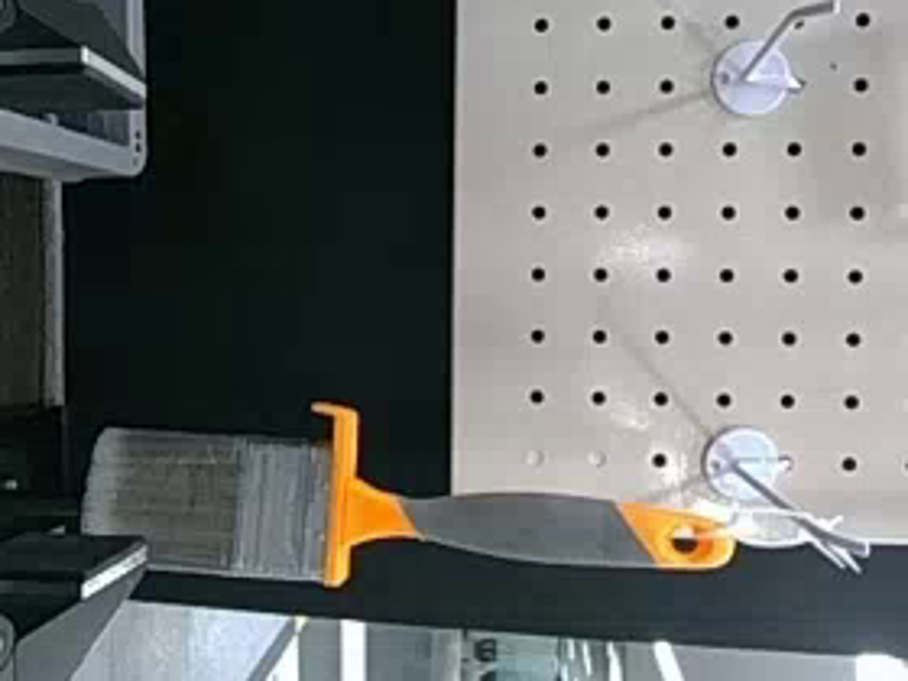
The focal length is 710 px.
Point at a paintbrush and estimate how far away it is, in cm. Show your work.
Pixel: (244, 507)
Edge pixels: (93, 473), (726, 533)
Apparent size = √((726 - 93)² + (533 - 473)²) = 636 px
Actual size ≈ 23.1 cm
Depth = focal length · actual size / apparent size = 710 · 23.1 / 636 = 25.8 cm
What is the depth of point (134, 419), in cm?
43.5
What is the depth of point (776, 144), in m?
0.322
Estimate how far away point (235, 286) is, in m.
0.419
